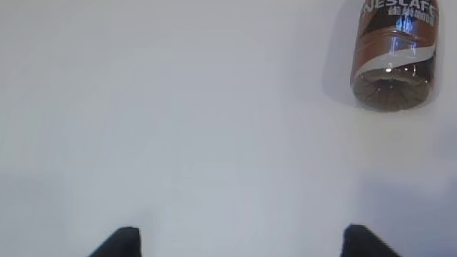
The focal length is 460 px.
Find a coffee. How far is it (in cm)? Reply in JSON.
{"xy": [395, 21], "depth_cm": 33.0}
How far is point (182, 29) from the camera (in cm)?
42.9
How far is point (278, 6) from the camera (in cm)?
42.2
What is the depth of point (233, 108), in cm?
39.0
